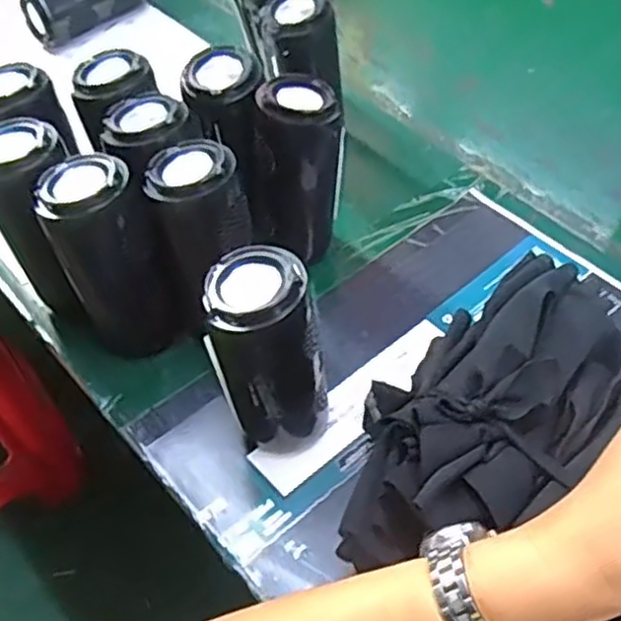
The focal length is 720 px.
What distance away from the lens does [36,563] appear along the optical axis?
123.2 centimetres

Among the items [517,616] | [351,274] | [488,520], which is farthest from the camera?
[351,274]

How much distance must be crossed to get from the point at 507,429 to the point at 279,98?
0.913ft

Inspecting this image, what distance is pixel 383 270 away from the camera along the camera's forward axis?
602 mm

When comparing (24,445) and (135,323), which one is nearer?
(135,323)

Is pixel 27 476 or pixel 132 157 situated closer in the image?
pixel 132 157

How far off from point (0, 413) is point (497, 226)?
0.787 metres

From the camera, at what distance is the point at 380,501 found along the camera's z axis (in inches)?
16.11

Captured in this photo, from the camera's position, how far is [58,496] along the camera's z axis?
1.173m

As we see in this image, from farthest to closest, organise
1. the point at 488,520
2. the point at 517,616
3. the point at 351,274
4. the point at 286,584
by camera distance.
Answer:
the point at 351,274, the point at 286,584, the point at 488,520, the point at 517,616

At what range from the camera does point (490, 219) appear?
63.2 centimetres

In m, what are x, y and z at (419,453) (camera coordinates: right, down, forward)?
(0.061, 0.080, 0.393)

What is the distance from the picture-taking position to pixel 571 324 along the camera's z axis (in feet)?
1.375

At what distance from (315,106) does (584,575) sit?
14.92 inches

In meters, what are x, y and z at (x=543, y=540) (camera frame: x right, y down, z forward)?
(0.083, 0.082, 0.248)

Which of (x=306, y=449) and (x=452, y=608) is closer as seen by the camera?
(x=452, y=608)

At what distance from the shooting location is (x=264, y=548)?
17.61 inches

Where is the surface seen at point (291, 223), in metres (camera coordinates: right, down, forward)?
(-0.015, -0.069, 0.574)

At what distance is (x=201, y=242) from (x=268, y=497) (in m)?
0.175

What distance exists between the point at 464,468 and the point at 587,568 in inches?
5.50

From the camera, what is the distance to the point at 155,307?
0.512 metres

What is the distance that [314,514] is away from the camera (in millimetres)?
458

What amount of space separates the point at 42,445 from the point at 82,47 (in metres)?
0.607
